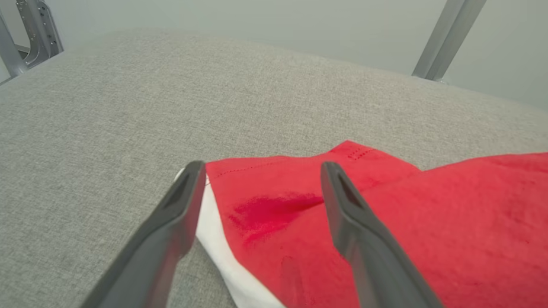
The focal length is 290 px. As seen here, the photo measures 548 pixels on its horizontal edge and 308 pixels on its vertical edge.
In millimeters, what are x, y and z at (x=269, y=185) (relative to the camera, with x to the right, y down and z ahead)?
(-3, 18, 168)

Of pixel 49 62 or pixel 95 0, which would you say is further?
pixel 95 0

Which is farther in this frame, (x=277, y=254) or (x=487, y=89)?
(x=487, y=89)

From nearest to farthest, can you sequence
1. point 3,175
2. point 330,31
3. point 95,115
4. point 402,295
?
point 402,295 → point 3,175 → point 95,115 → point 330,31

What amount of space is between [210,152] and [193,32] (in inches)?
9.94

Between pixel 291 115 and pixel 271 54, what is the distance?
0.138 meters

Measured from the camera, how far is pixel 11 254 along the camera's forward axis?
0.141 meters

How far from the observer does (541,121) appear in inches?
12.79

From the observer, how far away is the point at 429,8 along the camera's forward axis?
587mm

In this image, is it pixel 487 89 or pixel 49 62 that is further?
pixel 487 89

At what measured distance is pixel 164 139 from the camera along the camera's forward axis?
0.213 metres

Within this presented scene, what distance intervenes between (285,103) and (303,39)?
1.516ft

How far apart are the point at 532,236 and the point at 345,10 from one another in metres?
0.585

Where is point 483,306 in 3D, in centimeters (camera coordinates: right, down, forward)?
(9.2, 6.7, 13.0)

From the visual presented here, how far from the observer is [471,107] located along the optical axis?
12.63 inches

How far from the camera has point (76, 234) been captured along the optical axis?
0.153m

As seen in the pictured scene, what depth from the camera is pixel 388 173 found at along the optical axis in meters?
0.189

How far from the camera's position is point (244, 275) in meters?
0.141

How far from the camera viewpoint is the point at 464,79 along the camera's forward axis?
0.674 metres

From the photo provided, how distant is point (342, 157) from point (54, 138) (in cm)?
21.2

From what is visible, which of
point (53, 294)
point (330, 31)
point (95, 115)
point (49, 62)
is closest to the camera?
point (53, 294)

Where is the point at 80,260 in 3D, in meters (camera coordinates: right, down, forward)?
(-0.102, 0.056, 0.144)

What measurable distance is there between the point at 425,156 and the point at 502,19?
1.798 feet
